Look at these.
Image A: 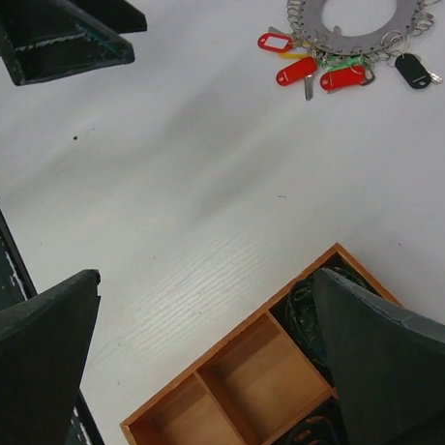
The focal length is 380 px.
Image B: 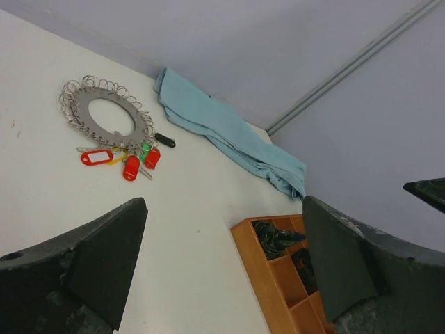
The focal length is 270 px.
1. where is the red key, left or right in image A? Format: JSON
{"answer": "right"}
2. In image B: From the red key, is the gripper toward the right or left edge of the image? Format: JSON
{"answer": "right"}
